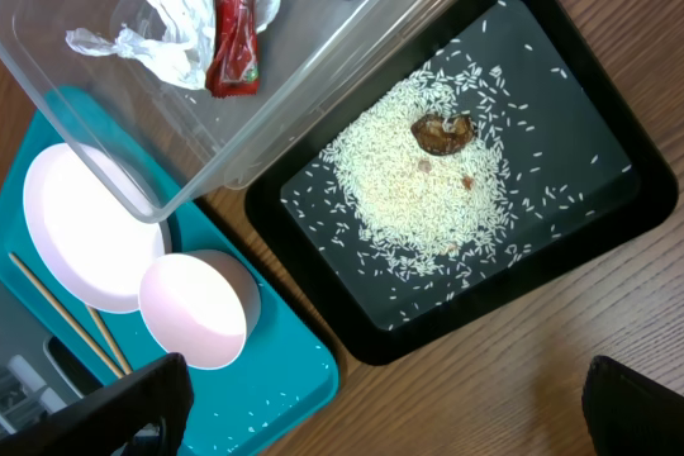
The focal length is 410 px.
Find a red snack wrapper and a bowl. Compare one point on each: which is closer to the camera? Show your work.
Red snack wrapper: pixel (232, 75), depth ≈ 31.9 cm
Bowl: pixel (199, 293), depth ≈ 41.9 cm
Comparison: 31.9 < 41.9
Answer: red snack wrapper
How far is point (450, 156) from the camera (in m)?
0.312
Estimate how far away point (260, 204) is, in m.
0.356
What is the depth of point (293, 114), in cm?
29.3
